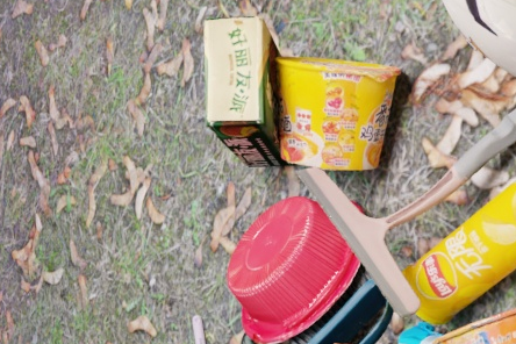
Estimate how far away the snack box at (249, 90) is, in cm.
119.4
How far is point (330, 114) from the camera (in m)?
1.110
